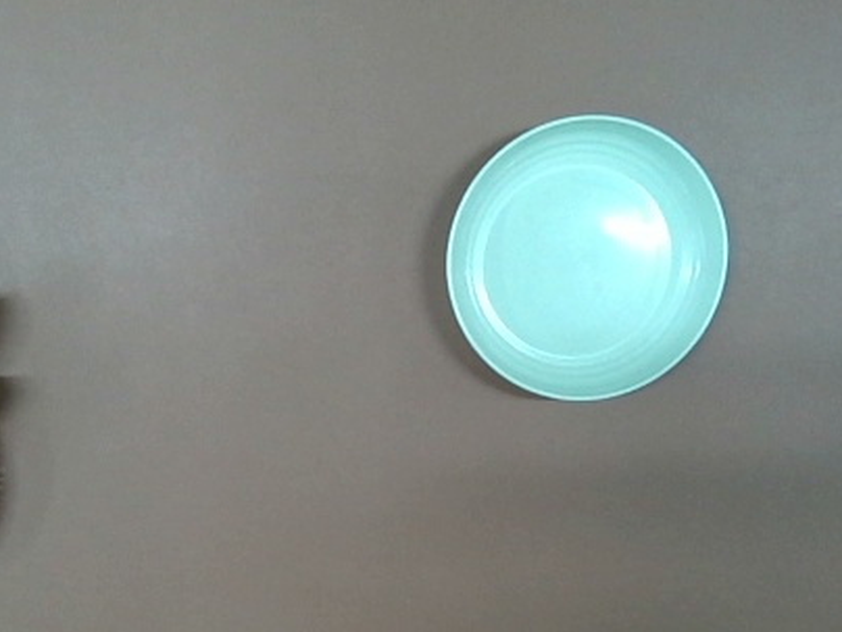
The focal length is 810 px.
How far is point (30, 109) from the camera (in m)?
0.581
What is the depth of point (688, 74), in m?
0.569
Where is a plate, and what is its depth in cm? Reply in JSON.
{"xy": [586, 265], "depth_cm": 59.0}
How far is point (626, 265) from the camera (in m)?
0.589
